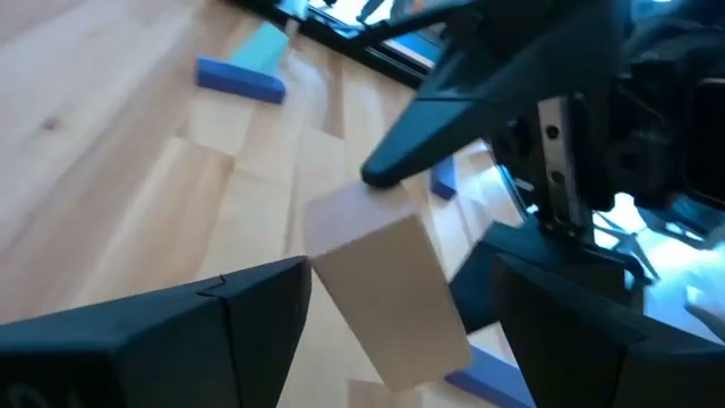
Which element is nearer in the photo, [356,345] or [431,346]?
[431,346]

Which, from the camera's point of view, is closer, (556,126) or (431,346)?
(431,346)

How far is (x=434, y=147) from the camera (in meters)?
0.108

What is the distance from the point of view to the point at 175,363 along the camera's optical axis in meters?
0.046

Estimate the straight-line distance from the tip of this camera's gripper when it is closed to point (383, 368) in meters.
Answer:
0.034

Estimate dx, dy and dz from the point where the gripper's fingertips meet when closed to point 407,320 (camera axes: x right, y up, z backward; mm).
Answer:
(2, -14, 0)

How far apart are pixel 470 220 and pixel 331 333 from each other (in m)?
0.214

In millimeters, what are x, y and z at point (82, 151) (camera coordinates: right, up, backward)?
(-163, 33, -209)

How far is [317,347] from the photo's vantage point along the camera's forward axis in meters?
0.199

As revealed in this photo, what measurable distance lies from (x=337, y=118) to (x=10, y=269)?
282 millimetres

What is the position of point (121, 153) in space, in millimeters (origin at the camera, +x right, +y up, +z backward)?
(-148, 33, -221)

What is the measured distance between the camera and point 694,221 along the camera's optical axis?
5.41 inches

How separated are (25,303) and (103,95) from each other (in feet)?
0.506

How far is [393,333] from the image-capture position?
11.2cm

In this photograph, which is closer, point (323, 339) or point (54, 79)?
point (323, 339)

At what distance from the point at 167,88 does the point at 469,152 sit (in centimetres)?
36.3

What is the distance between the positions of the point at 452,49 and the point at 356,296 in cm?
9.4

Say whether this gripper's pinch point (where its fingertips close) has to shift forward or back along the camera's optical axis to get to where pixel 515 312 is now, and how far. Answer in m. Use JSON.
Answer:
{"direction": "back", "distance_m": 0.020}

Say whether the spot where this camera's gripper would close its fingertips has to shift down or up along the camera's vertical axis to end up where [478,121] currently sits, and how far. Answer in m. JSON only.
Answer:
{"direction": "up", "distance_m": 0.045}

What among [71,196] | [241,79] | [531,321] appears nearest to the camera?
[531,321]

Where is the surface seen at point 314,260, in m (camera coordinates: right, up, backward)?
(-0.014, -0.014, -0.097)

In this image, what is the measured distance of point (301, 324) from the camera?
9.7cm

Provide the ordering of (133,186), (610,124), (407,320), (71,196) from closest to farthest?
(407,320) → (610,124) → (71,196) → (133,186)

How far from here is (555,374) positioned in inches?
2.96

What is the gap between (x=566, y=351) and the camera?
71 millimetres

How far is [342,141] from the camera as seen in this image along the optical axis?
35.5 centimetres
